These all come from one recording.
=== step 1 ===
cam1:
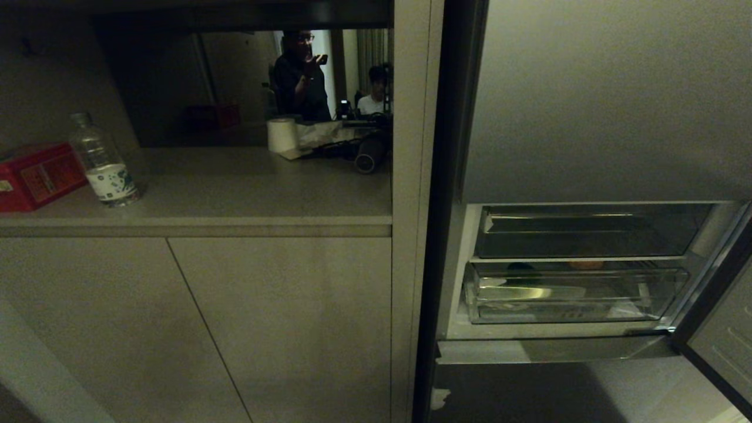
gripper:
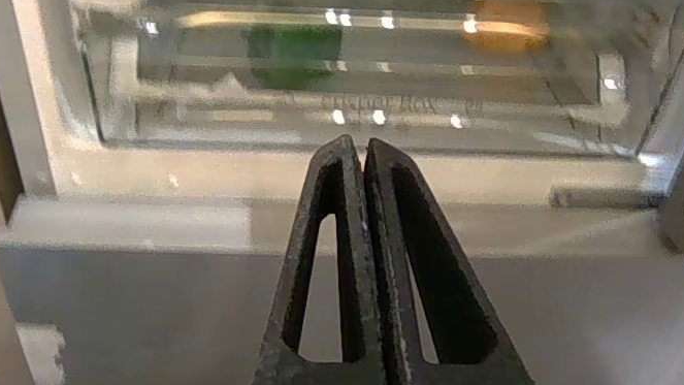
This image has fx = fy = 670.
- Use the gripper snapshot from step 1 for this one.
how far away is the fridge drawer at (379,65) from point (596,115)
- 185 millimetres
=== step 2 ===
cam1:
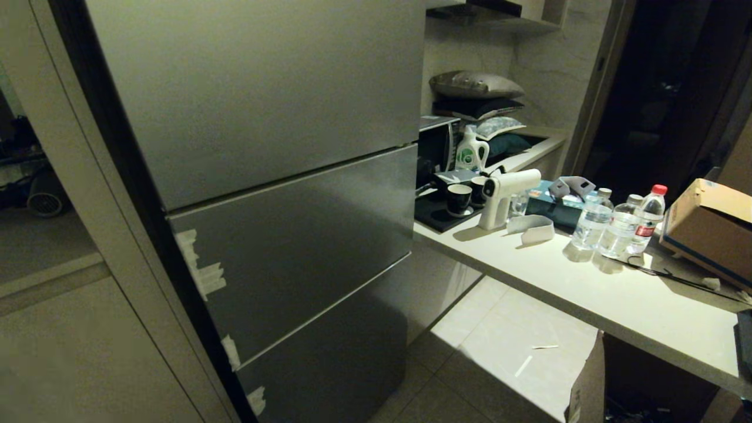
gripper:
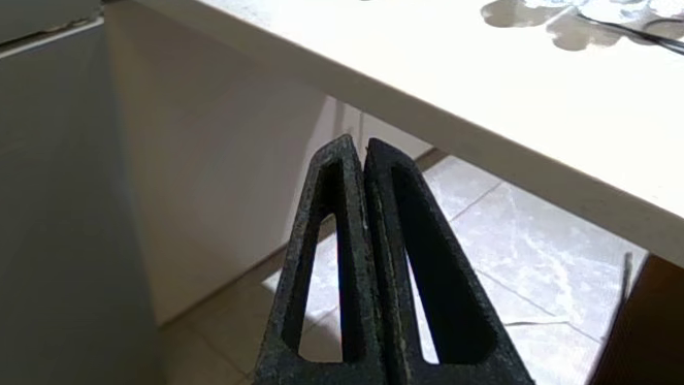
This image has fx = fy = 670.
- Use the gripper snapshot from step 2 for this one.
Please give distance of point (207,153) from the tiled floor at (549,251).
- 895 millimetres
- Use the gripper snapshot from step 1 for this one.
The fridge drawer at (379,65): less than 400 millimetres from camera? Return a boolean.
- false
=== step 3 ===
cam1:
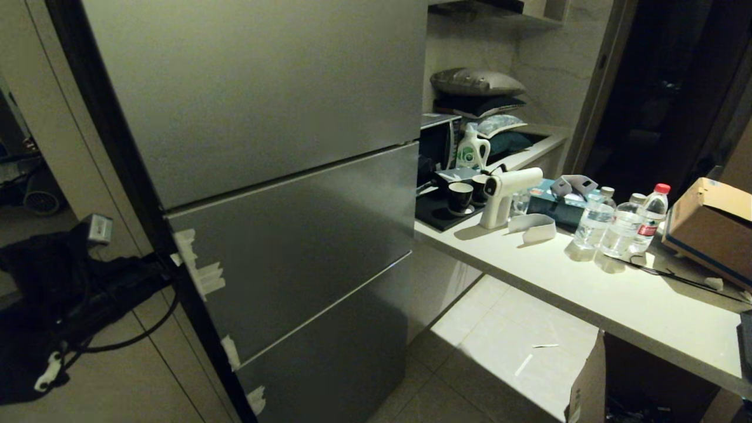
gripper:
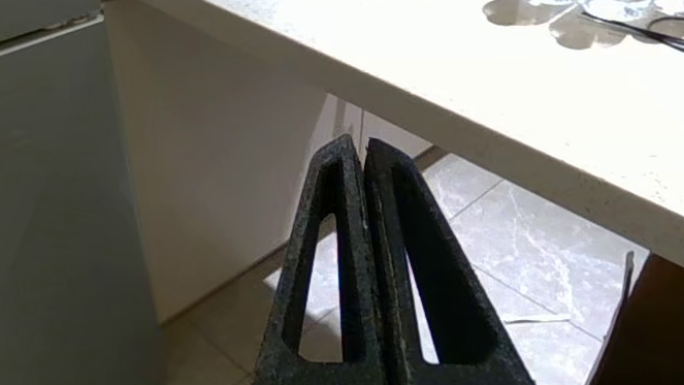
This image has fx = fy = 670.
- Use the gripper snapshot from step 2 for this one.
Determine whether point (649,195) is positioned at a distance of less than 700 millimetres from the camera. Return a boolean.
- true
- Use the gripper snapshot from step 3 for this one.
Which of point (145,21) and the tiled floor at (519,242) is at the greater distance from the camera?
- the tiled floor at (519,242)
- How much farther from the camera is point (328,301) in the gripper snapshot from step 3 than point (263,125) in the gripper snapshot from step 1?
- 920 millimetres
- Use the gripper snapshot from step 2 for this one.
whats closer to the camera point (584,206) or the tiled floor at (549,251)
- point (584,206)
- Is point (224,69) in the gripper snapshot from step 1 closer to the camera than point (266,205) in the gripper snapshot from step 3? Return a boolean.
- true
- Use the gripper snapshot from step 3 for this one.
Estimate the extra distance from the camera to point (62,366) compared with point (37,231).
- 145 millimetres
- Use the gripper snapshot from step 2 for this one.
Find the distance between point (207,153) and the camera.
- 1194 millimetres
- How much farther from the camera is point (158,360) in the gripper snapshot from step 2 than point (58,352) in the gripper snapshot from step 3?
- 193 millimetres
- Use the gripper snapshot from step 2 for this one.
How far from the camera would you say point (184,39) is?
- 1032 millimetres
